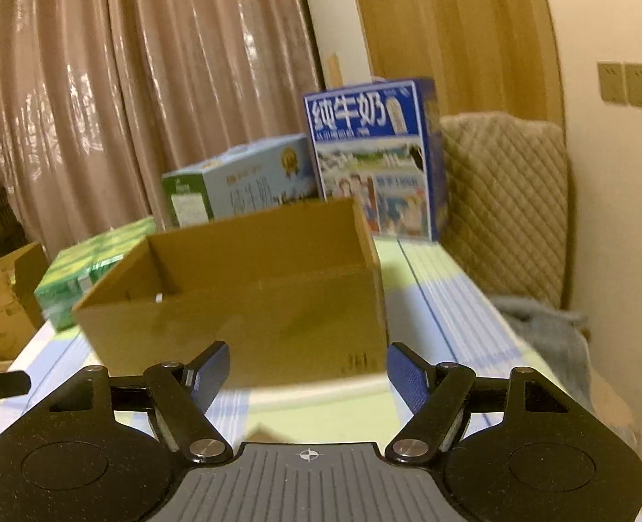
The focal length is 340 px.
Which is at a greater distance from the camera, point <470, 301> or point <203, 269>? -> point <203, 269>
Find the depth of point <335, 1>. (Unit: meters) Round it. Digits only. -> 0.69
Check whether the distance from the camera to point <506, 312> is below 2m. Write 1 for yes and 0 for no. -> 1
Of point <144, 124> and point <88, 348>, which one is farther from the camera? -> point <144, 124>
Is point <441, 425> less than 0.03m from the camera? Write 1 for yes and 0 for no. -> 0
